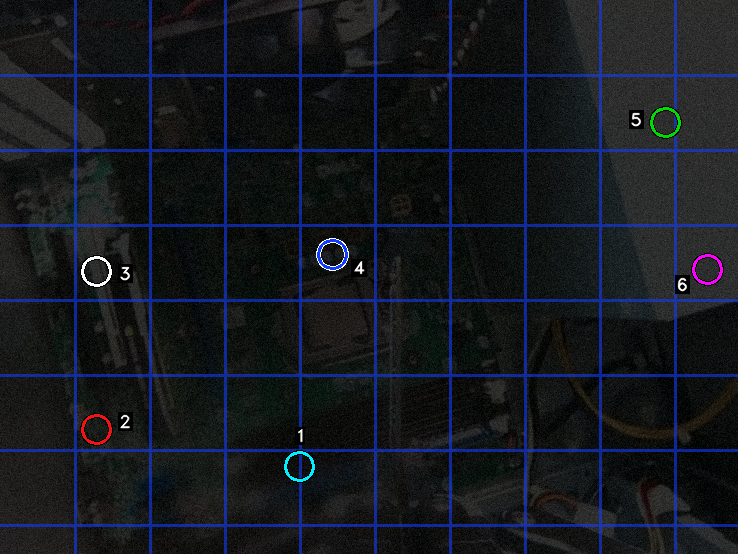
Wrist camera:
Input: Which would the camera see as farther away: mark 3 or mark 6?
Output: Mark 3 is deeper.
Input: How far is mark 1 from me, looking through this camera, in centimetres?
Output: I'd estimate 26.6 cm.
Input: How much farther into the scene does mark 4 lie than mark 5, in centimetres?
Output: By about 12.9 cm.
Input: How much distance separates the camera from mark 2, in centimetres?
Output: Roughly 26.4 cm from the viewpoint.
